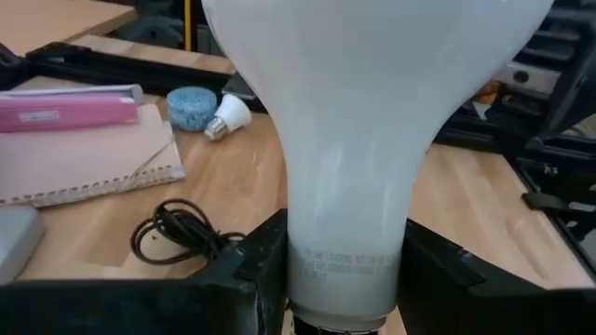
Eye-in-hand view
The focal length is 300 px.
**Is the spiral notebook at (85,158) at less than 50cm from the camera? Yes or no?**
yes

